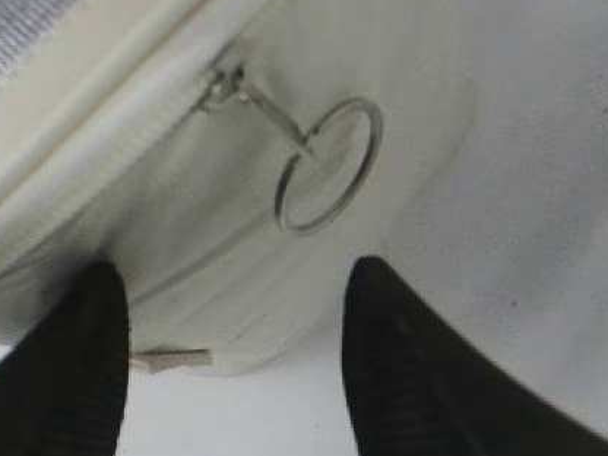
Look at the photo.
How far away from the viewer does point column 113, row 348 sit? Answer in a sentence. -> Point column 113, row 348 appears at a camera distance of 108 millimeters.
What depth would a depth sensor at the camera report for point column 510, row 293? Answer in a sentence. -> The image puts point column 510, row 293 at a depth of 191 millimeters.
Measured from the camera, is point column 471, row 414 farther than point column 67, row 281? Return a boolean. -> false
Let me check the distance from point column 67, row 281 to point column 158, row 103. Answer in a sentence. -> Between point column 67, row 281 and point column 158, row 103, the distance is 38 millimeters.
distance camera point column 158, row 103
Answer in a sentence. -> From the lens, point column 158, row 103 is about 89 millimeters away.
